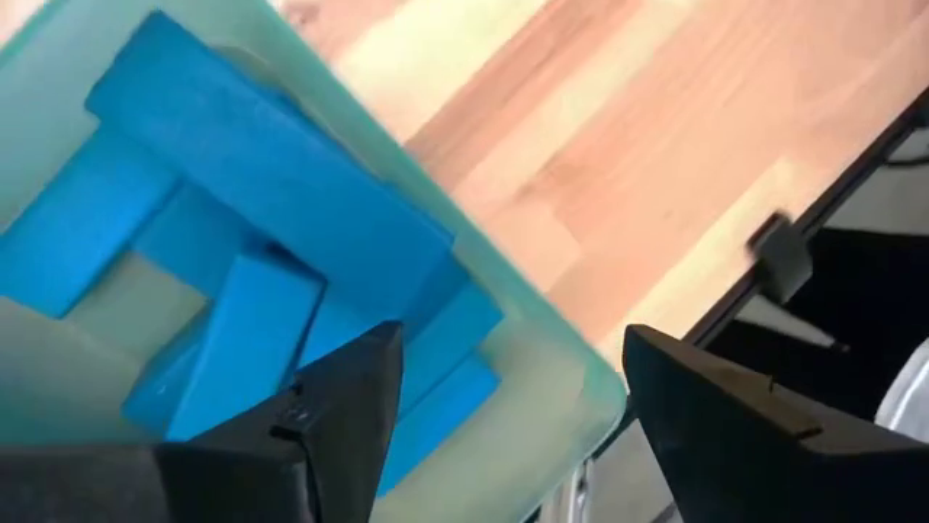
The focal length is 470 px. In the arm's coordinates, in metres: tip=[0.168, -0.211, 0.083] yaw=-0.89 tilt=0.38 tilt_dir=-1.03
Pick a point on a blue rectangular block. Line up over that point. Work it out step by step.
Blue rectangular block: pixel (446, 407)
Going straight down, the gripper lands at: (442, 268)
Error right in the picture ≈ 0.006 m
Error up in the picture ≈ -0.070 m
Picture right, in the arm's axes = (cos(yaw), sin(yaw)) = (cos(-0.89), sin(-0.89)) = (0.629, -0.777)
Picture up, in the arm's axes = (-sin(yaw), cos(yaw)) = (0.777, 0.629)
Move = error right * picture right + error up * picture up = 0.006 * (0.629, -0.777) + (-0.070) * (0.777, 0.629) = (-0.051, -0.049) m
Goal = tip + move = (0.168, -0.211) + (-0.051, -0.049) = (0.117, -0.260) m
Length of the move = sqrt((-0.051)^2 + (-0.049)^2) = 0.071 m
Lined up to begin with (within 0.02 m)? 0.071 >= 0.02, so no
